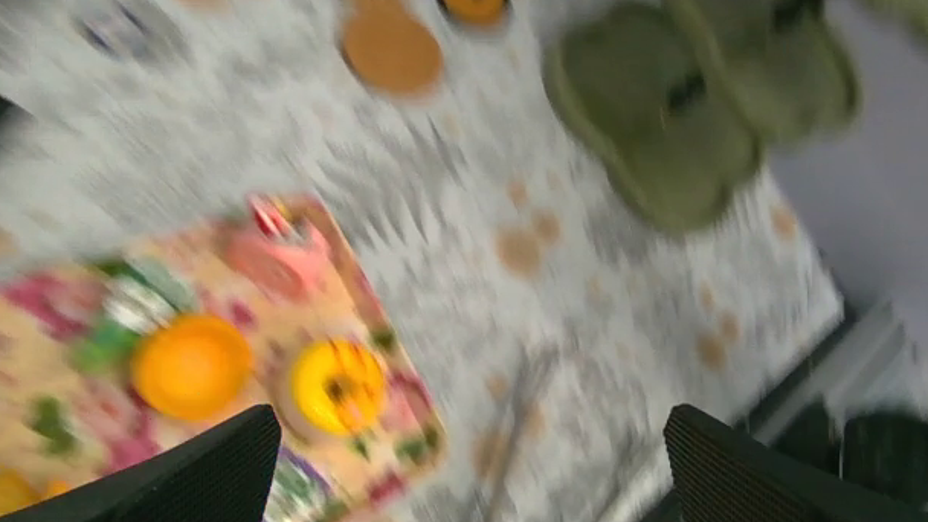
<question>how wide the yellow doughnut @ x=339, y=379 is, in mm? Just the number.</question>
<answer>60</answer>
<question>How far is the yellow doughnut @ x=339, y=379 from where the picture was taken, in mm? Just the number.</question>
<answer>420</answer>
